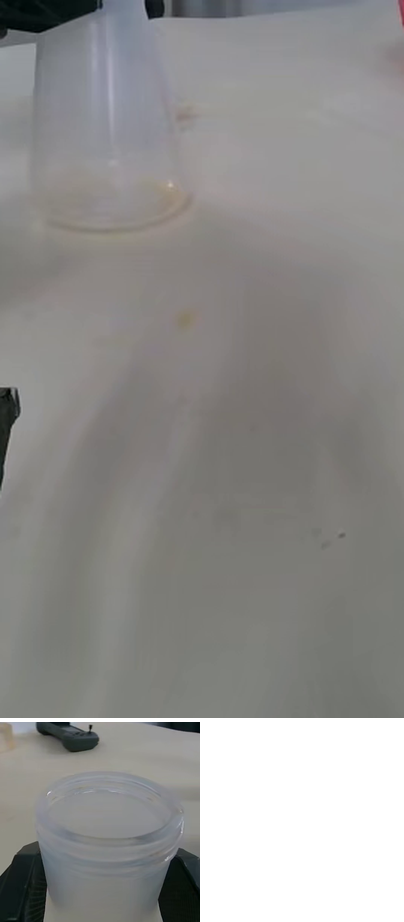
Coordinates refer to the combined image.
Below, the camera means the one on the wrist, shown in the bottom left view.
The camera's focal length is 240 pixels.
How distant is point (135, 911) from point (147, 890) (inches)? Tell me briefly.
A string stretched from point (147, 890) to point (135, 911) would measure 0.4 in.
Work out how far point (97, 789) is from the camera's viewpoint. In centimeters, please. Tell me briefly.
The distance between the lens and point (97, 789) is 9.1 cm.
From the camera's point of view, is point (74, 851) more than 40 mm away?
yes
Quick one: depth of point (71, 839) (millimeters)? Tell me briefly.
The distance between the lens and point (71, 839) is 64 mm.
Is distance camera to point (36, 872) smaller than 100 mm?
yes
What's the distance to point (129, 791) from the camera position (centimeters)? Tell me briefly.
In camera coordinates, point (129, 791) has a depth of 9.1 cm.
